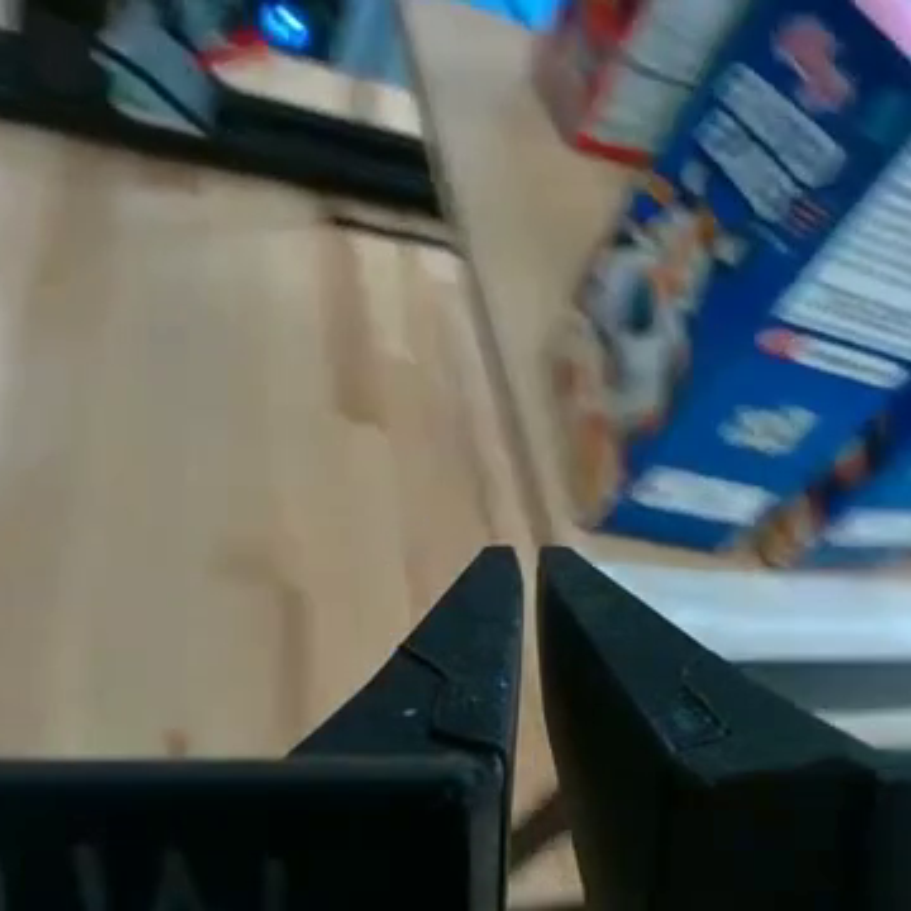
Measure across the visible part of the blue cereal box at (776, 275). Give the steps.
Actual size ≈ 7.5 cm
Endpoints: (658, 157), (893, 392)
Apparent size = √((893 − 658)² + (392 − 157)²) = 332 px
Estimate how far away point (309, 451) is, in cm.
38.7
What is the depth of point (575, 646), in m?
0.082
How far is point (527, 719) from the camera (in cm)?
33.3
